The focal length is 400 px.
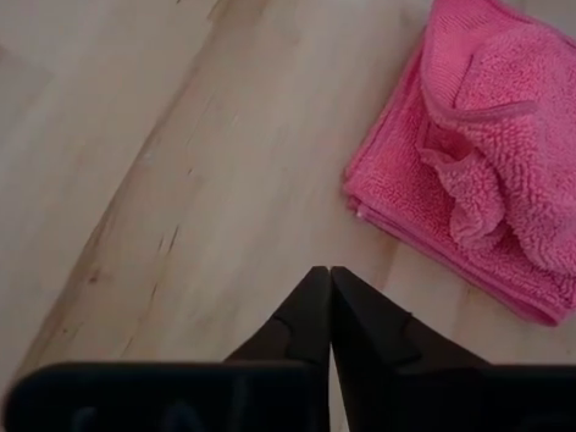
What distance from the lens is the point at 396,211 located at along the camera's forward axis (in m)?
0.198

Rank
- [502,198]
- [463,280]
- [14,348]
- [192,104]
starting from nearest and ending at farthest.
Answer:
[14,348], [502,198], [192,104], [463,280]

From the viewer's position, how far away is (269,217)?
187 millimetres

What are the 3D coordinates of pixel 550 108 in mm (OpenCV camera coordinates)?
(144, -59, 212)

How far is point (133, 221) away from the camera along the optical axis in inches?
6.59

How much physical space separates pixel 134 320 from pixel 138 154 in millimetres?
71

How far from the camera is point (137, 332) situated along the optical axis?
6.25 inches

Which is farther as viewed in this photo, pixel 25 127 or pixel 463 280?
pixel 463 280

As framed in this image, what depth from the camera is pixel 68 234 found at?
0.158m

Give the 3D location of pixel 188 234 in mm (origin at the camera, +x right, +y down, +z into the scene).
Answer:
(-43, 8, 174)

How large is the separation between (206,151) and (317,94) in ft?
0.227

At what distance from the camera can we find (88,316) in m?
0.155

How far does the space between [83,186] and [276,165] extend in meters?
0.085

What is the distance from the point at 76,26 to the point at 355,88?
13.9 cm

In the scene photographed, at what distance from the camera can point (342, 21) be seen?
227mm

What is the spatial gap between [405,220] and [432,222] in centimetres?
1.5

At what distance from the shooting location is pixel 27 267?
15.1 centimetres

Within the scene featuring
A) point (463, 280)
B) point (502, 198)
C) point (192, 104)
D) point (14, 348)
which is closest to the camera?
point (14, 348)

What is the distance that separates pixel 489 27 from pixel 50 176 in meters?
0.229

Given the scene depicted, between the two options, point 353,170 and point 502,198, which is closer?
point 502,198

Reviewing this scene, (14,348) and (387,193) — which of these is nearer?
(14,348)

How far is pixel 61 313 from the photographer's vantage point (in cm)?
15.2

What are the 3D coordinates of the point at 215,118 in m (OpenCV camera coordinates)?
(-0.034, -0.046, 0.189)
